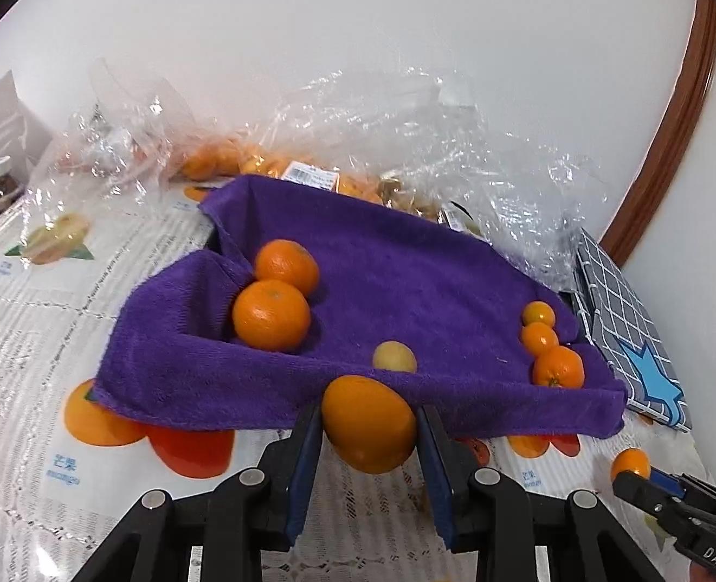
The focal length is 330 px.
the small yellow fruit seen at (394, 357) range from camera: 0.17 m.
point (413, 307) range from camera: 0.25 m.
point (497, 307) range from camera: 0.31 m.
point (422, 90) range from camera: 0.32 m.
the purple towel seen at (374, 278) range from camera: 0.27 m.
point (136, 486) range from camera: 0.09 m.
